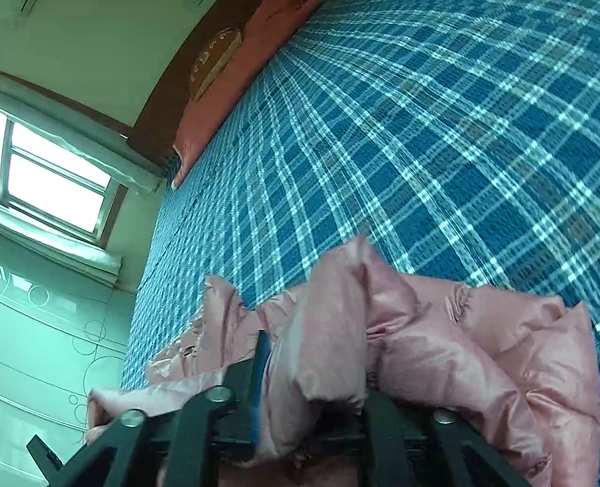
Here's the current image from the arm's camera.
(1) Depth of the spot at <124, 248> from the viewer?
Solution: approximately 199.1 cm
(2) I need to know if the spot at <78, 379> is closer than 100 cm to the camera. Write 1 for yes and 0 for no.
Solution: 0
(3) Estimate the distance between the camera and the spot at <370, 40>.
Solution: approximately 29.9 cm
